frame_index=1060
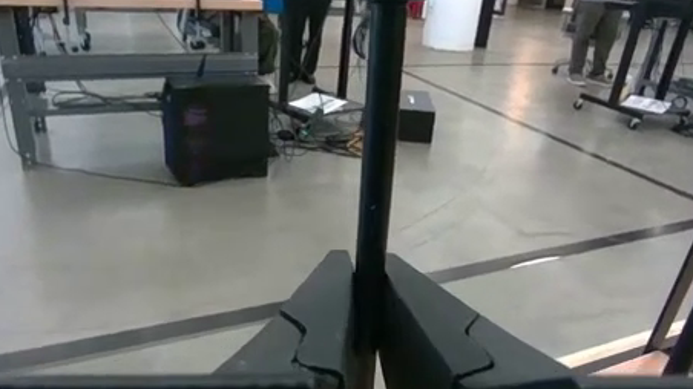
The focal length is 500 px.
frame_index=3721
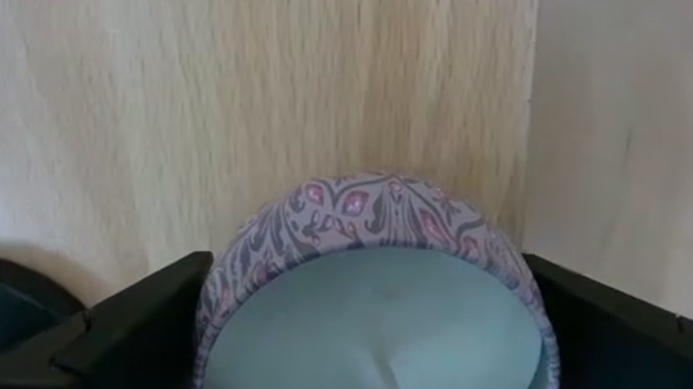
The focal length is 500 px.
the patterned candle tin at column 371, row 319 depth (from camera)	8 centimetres
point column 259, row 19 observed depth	8 centimetres
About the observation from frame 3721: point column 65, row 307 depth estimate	10 centimetres
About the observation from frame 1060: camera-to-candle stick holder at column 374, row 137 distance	9 centimetres
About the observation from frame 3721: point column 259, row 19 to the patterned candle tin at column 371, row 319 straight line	5 centimetres
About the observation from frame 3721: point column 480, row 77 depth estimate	9 centimetres
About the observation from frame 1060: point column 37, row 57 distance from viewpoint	200 centimetres
